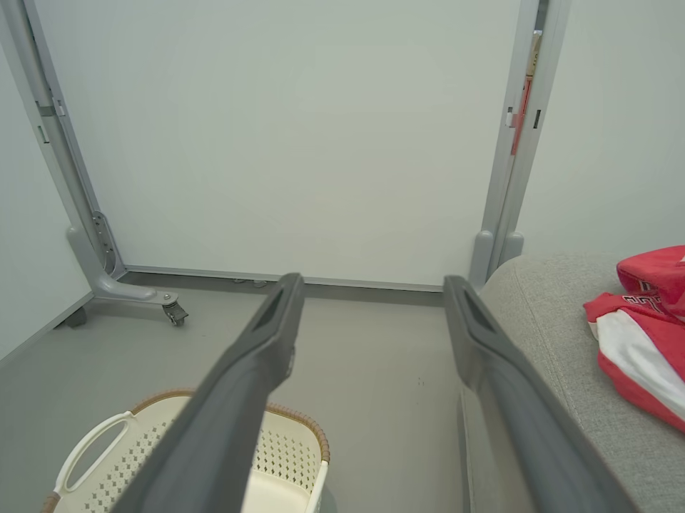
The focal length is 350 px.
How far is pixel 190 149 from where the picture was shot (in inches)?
31.62

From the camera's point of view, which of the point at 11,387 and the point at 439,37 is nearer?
the point at 439,37

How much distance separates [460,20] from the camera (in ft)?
2.001

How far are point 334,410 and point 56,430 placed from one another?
0.501 meters

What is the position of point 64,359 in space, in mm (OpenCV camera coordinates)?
(-621, 231, 795)

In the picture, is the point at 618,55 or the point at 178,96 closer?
the point at 618,55

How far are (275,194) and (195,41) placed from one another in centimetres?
33.8

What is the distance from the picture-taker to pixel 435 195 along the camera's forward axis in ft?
2.508

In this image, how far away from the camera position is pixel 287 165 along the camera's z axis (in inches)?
30.94

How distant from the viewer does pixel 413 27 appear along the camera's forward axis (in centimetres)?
62.6

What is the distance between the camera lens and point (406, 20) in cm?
62.3

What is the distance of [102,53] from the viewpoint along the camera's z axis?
728mm

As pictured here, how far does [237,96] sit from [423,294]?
663 millimetres

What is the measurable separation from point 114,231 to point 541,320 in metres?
1.005

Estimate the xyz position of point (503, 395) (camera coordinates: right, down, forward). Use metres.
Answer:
(0.032, 0.027, 0.067)

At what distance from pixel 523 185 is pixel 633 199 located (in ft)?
0.765

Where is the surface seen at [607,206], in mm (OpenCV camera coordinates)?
(565, -107, 710)

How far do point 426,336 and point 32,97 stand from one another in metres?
0.957

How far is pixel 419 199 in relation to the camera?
77.5cm

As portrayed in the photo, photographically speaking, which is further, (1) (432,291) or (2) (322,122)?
(1) (432,291)

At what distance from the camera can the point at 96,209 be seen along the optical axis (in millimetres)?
905
